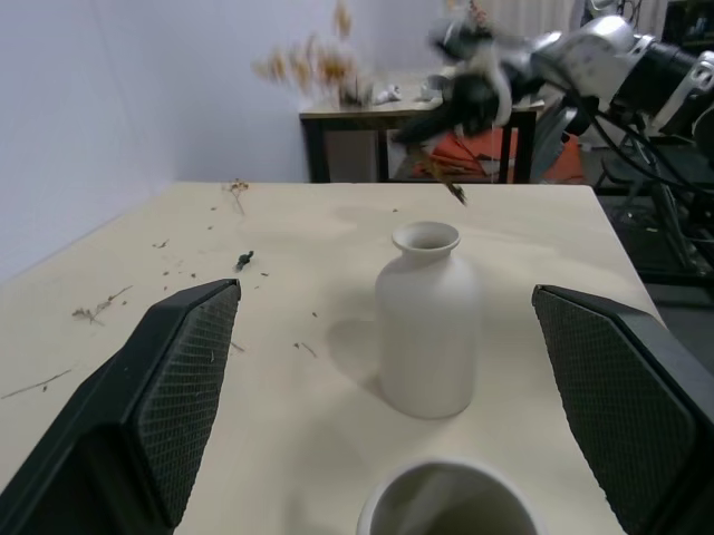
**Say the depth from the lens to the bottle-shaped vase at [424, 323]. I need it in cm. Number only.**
28.3

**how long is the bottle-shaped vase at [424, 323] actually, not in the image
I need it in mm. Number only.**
142

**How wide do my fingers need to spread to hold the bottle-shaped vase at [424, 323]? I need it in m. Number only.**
0.070

